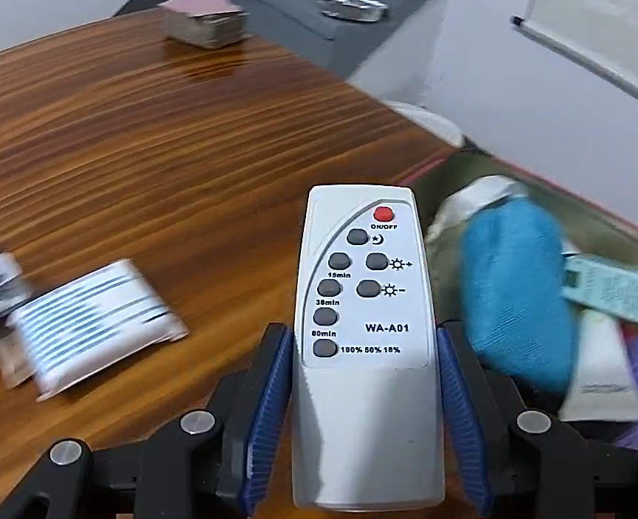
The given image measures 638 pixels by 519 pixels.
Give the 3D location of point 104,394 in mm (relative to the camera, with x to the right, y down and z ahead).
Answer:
(-105, 67, 196)

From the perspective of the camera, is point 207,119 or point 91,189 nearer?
point 91,189

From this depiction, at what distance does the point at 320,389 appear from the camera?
11.2 centimetres

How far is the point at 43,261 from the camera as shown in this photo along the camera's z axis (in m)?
0.245

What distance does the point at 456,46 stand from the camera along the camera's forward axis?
125.5 centimetres

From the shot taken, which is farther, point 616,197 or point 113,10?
point 113,10

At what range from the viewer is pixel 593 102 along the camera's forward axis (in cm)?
95.9

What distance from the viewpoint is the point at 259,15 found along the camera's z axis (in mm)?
1382

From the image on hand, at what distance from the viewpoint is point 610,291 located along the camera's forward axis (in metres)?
0.206

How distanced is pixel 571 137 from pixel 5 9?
1.920 meters

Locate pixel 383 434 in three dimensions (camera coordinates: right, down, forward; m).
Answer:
(0.015, 0.044, 0.106)

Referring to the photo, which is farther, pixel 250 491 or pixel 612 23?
pixel 612 23

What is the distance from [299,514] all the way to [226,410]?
0.112 meters

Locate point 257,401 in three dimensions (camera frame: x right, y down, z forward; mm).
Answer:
(-13, 29, 89)

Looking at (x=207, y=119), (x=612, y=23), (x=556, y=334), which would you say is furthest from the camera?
(x=612, y=23)

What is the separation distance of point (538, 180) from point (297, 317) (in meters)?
0.203

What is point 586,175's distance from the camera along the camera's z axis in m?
1.062

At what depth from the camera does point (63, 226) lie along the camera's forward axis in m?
0.268

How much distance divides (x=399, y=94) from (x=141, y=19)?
3.324ft

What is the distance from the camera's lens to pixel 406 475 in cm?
10.1

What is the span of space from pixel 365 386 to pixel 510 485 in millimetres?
50

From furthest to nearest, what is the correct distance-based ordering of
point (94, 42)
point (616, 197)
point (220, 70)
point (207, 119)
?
1. point (616, 197)
2. point (94, 42)
3. point (220, 70)
4. point (207, 119)

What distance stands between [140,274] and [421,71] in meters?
1.354
